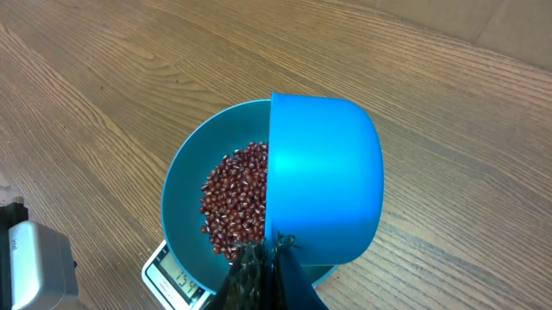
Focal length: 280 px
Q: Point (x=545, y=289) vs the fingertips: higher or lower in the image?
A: Lower.
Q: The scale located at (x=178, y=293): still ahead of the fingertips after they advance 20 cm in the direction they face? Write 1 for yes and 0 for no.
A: 0
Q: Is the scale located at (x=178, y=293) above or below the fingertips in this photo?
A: Below.
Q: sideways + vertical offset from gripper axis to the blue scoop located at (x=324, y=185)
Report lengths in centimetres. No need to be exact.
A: Right by 2 cm, up by 2 cm.
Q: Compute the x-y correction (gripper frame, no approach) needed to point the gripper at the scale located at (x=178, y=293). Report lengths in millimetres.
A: Left by 97 mm, down by 176 mm.
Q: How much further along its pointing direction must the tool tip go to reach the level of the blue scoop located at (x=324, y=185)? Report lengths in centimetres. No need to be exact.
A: Approx. 1 cm.
